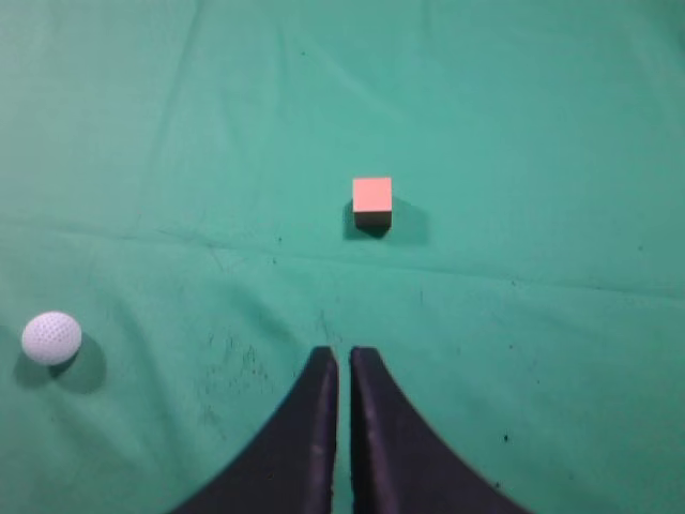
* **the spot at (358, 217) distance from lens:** 43.1 cm
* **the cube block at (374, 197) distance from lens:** 42.3 cm
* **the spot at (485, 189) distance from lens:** 45.5 cm
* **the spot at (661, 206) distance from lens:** 43.7 cm
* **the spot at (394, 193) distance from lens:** 46.0 cm
